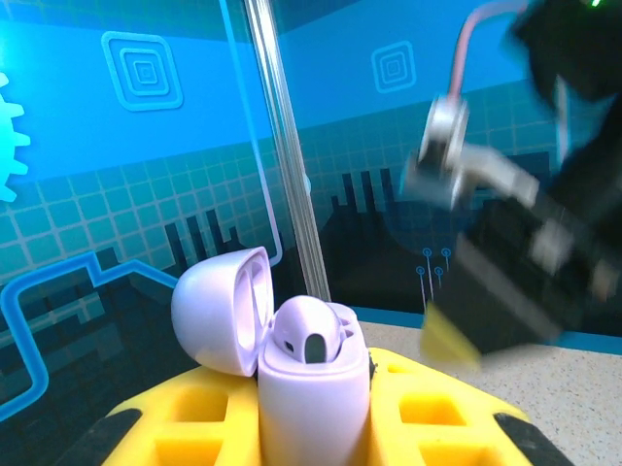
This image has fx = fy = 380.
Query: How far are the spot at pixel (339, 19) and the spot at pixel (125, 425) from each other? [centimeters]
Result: 75.6 centimeters.
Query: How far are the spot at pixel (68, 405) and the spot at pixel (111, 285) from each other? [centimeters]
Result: 16.2 centimeters.
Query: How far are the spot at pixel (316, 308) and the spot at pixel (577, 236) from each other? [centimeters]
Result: 16.0 centimeters.
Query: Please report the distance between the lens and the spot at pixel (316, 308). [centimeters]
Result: 7.4 centimeters.
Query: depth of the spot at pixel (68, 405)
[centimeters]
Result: 49.4 centimeters.
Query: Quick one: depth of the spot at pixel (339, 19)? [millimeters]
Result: 686 millimeters.
